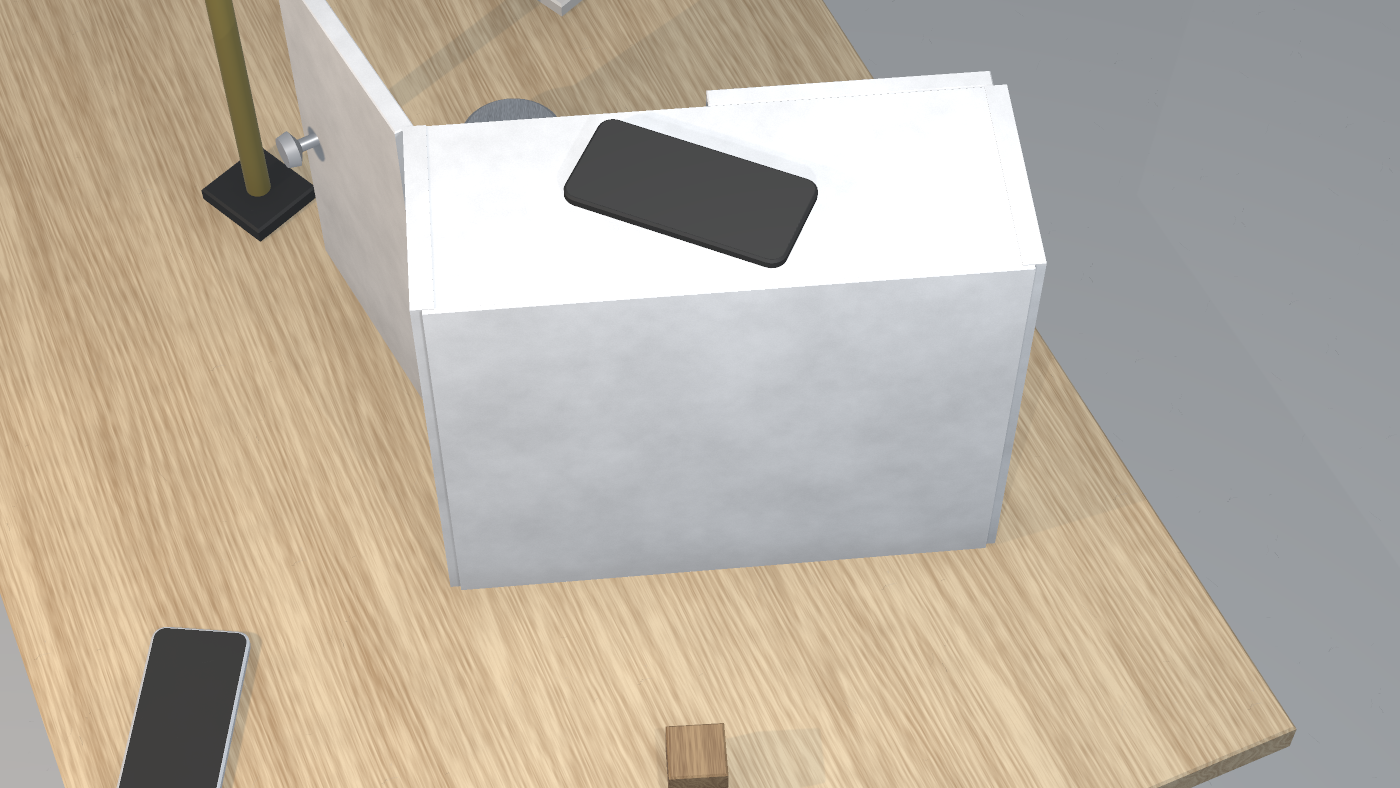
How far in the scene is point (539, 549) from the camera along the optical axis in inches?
71.92

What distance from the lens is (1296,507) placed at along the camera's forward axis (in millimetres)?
2670

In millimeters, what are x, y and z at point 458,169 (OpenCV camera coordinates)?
(-157, -146, 1658)

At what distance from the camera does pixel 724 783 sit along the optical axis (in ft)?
5.713

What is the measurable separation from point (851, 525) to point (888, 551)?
5.0 centimetres

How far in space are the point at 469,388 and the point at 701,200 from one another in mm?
195

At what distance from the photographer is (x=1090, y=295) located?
9.288ft

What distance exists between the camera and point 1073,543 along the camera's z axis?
6.192 feet

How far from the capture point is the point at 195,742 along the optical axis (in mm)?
1780

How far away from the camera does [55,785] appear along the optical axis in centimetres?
247.9

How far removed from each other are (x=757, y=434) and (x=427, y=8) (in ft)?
2.130

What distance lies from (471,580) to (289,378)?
0.243 metres

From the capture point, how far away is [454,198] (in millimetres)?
1644

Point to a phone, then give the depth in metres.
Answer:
[691, 193], 1.636 metres

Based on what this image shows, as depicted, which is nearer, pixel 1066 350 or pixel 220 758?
pixel 220 758

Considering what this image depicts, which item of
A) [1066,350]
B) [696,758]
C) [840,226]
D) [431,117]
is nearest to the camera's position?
[840,226]

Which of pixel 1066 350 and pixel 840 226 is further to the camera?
pixel 1066 350

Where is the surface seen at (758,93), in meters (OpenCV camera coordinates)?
(0.039, -0.200, 1.697)
